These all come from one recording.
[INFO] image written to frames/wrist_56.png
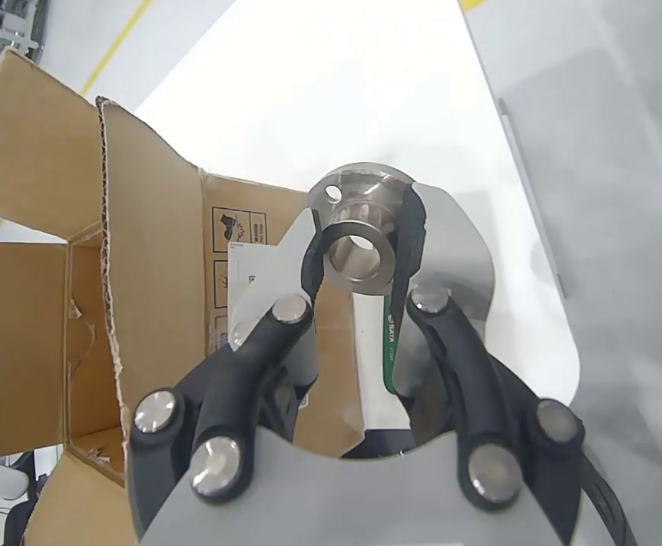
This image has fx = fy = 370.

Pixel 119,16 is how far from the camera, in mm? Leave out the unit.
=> 2487
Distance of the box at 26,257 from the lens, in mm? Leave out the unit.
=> 459
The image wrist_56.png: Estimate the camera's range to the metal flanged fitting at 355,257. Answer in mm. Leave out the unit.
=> 135
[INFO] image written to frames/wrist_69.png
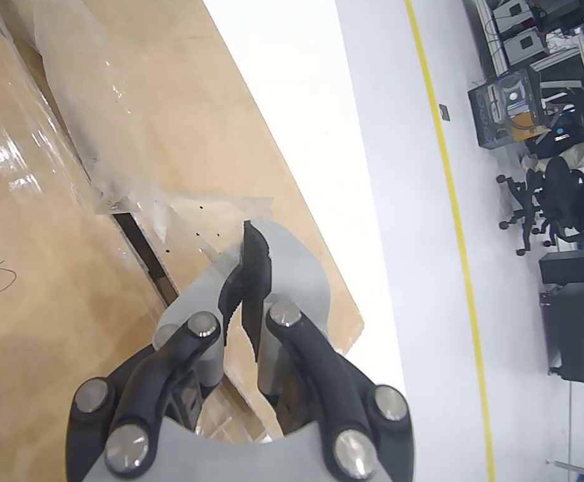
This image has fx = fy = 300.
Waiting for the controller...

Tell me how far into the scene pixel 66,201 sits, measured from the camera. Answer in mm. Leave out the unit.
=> 124
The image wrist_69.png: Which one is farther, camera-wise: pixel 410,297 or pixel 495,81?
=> pixel 495,81
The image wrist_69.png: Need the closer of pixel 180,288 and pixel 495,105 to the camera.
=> pixel 180,288
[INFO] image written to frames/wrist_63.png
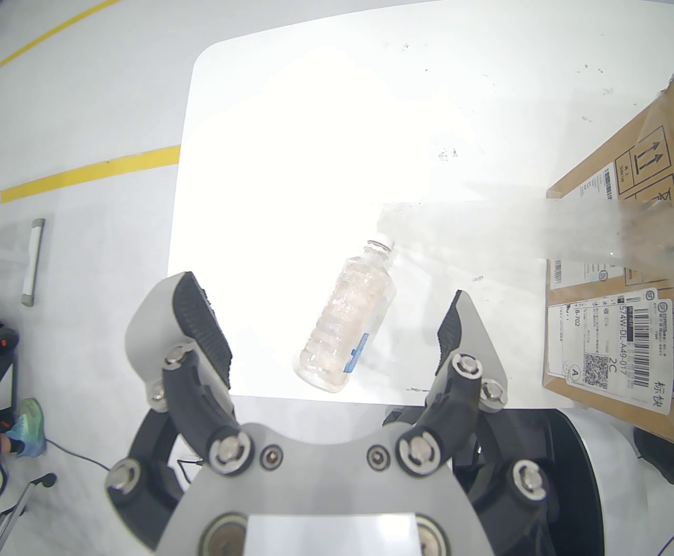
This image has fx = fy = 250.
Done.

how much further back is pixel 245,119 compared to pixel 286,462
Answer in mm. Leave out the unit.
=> 330
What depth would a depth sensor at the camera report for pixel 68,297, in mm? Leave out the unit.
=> 1179
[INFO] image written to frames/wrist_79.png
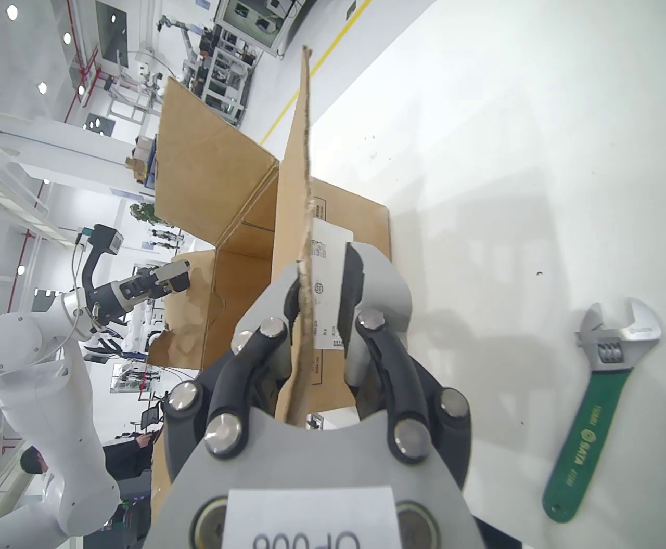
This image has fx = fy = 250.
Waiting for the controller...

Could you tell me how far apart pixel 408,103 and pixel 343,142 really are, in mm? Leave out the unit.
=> 153
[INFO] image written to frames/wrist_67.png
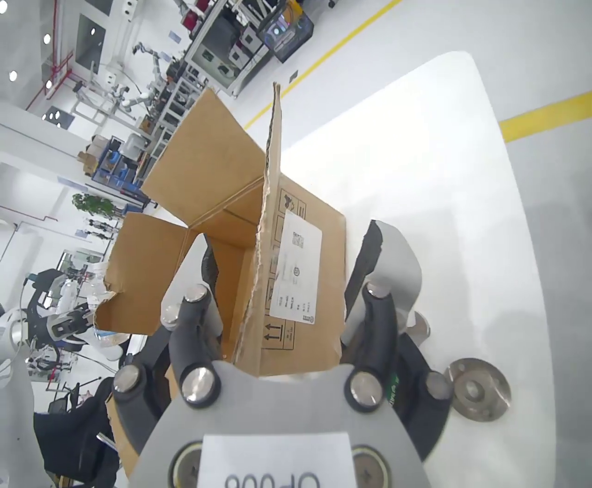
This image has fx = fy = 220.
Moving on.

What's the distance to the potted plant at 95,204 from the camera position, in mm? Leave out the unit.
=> 4973
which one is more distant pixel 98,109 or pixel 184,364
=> pixel 98,109
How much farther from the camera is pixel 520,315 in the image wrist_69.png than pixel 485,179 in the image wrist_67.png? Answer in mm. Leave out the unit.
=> 2456
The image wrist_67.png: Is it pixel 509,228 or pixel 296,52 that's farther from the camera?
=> pixel 296,52
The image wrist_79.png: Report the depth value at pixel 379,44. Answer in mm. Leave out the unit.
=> 1455
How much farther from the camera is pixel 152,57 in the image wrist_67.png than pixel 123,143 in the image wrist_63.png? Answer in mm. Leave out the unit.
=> 3201
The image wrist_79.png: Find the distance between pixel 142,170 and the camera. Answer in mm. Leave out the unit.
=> 4499
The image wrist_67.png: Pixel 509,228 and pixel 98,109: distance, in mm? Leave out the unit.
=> 6854
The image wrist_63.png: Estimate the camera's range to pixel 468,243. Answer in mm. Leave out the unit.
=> 306
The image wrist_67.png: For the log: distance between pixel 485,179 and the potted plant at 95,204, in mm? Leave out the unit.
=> 6570
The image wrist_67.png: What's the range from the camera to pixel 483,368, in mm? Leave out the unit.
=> 191
